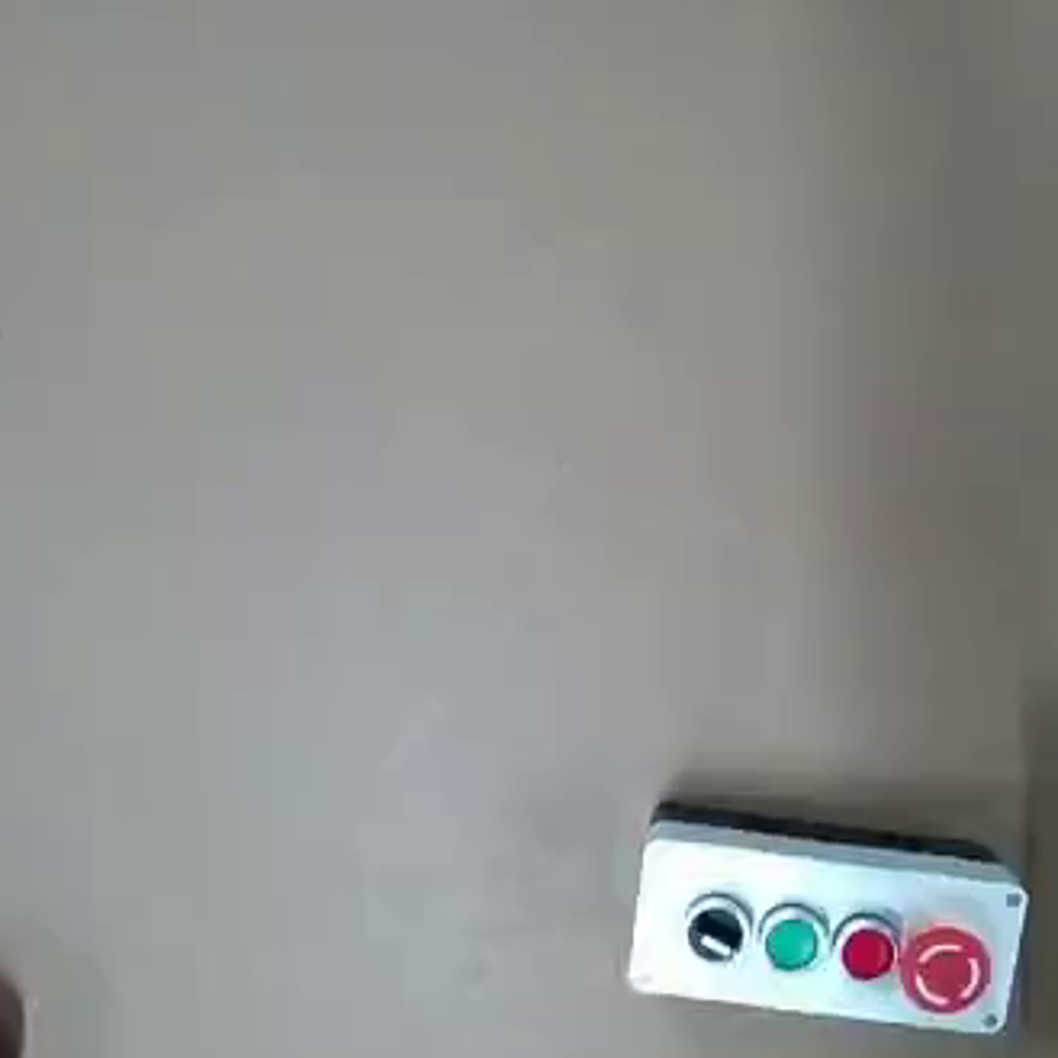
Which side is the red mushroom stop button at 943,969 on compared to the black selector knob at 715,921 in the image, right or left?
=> right
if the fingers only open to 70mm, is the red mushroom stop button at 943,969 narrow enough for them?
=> yes
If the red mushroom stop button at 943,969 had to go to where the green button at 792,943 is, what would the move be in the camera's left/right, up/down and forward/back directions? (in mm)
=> 64 left; 10 up; 8 forward
